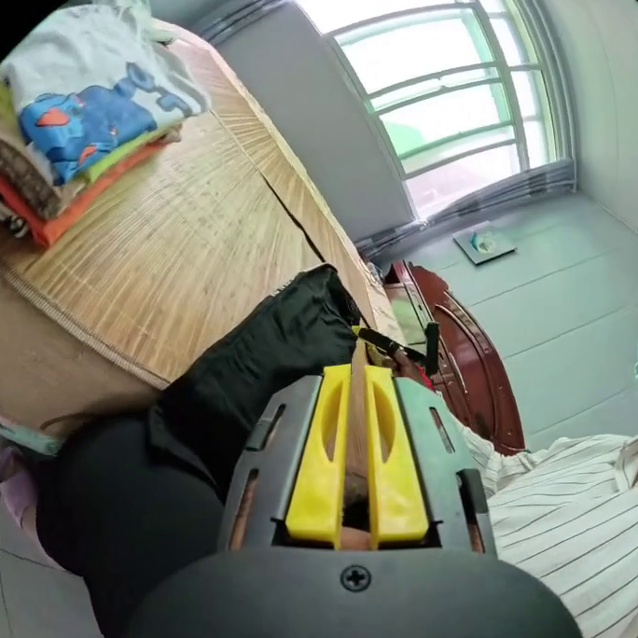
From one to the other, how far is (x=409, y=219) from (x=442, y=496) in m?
3.125

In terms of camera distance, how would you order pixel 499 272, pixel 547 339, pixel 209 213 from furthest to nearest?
pixel 499 272 > pixel 547 339 > pixel 209 213

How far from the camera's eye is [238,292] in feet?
1.475

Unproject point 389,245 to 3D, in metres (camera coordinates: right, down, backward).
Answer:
(0.774, -0.852, -2.912)

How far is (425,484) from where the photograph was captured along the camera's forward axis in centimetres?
6.0

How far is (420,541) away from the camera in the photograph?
47 mm

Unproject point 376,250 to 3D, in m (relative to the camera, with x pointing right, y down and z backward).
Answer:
(0.617, -0.777, -2.881)

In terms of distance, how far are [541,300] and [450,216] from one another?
1436mm

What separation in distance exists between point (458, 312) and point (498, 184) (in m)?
1.730

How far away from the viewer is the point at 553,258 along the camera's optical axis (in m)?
1.896

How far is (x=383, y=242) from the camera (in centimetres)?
288.1

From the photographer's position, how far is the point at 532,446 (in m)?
1.207

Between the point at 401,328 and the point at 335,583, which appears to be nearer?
the point at 335,583

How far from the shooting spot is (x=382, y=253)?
2.978m

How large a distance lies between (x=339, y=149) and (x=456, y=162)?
4.215 ft

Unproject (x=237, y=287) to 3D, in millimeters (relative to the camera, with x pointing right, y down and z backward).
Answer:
(-142, -57, -455)

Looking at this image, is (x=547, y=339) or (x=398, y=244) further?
(x=398, y=244)

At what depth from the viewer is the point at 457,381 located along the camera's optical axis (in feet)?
5.064

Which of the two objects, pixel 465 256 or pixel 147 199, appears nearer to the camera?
pixel 147 199

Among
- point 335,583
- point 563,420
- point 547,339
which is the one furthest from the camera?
point 547,339

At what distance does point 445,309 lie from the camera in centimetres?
217.2

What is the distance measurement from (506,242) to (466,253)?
0.453m

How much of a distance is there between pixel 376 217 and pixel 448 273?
0.963 meters
